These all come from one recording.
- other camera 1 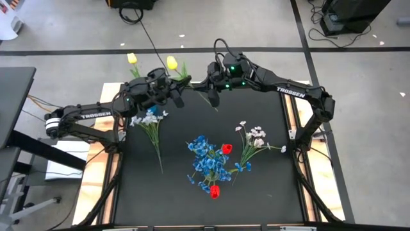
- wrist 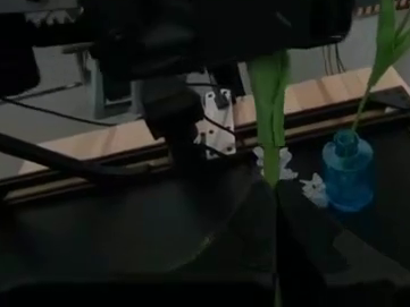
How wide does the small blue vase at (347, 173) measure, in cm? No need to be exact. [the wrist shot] 6
